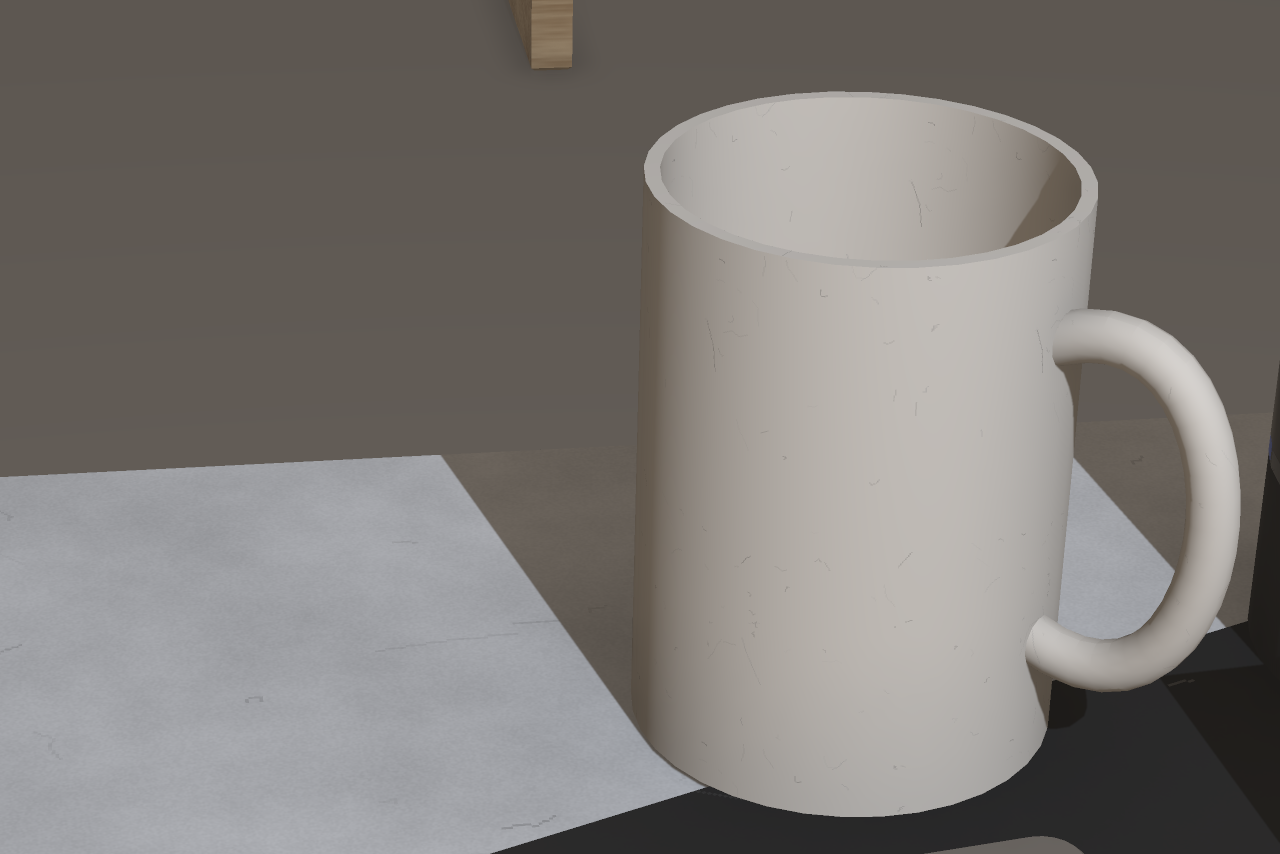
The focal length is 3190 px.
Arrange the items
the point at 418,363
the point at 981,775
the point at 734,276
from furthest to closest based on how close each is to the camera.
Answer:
the point at 418,363
the point at 981,775
the point at 734,276

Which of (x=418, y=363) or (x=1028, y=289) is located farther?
(x=418, y=363)

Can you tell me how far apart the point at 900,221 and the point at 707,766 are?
4.53 inches

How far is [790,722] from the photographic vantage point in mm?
596

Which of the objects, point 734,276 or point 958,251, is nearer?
point 734,276

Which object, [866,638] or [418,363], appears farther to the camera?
[418,363]

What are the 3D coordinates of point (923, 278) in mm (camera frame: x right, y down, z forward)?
(49, -26, 553)

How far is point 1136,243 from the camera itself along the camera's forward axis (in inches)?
114.93

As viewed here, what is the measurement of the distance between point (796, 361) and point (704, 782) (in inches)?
3.75

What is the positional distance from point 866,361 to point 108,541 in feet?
0.68

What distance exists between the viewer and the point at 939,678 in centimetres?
59.3

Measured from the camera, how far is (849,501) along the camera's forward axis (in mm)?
572

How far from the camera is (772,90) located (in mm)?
3242

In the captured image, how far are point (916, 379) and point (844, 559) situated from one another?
0.04 m

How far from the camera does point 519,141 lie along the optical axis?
10.188 feet

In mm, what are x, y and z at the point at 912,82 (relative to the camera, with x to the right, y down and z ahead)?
(279, -353, 3271)

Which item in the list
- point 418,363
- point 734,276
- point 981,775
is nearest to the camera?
point 734,276

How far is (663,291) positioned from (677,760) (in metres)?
0.10

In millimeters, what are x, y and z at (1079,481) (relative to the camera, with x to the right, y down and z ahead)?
(100, 12, 728)

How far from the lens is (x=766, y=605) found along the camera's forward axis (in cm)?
58.7

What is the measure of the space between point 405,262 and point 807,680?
2276mm

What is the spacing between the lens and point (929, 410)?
56.5 centimetres

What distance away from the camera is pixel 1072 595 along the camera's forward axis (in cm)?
68.2
